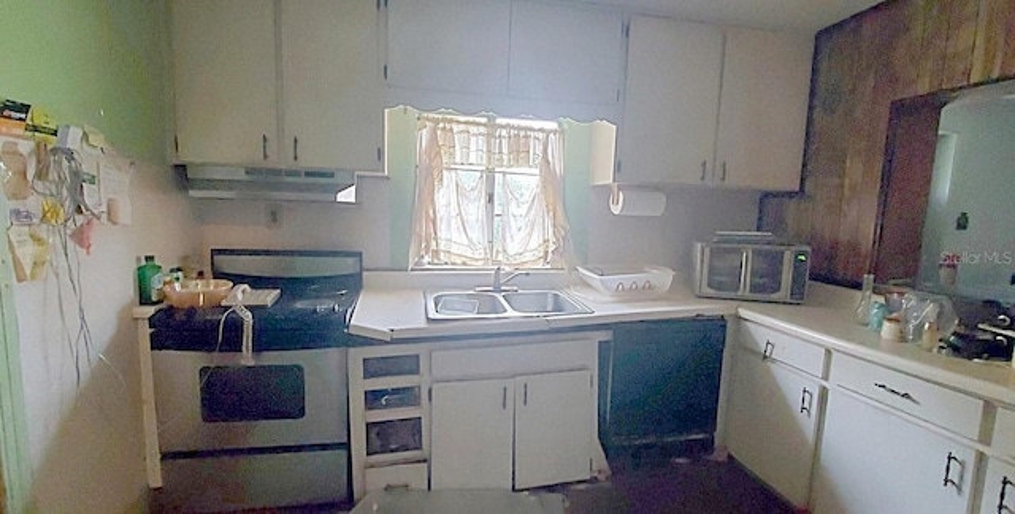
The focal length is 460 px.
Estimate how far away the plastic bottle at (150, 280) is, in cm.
182.4
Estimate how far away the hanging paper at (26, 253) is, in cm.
125.3
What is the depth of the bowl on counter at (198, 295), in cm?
187.3
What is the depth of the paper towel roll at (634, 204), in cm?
253.9
